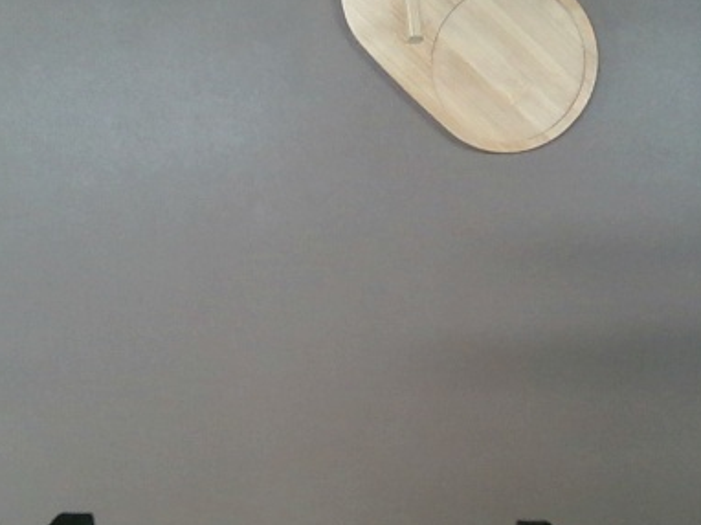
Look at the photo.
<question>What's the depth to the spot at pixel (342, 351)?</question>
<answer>60.0 centimetres or so.</answer>
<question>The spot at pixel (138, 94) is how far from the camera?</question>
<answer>It's about 57.7 centimetres away.</answer>
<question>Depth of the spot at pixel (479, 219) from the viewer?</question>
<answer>Close to 58.2 centimetres.</answer>
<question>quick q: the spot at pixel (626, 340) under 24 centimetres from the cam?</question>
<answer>No</answer>
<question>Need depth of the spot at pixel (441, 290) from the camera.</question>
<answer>Somewhere near 59.1 centimetres.</answer>
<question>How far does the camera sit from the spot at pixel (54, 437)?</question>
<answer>Maybe 61.6 centimetres.</answer>
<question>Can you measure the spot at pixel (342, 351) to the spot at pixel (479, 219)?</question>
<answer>Around 15.8 centimetres, point to point.</answer>
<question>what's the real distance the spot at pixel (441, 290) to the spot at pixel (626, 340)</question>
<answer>Roughly 16.1 centimetres.</answer>
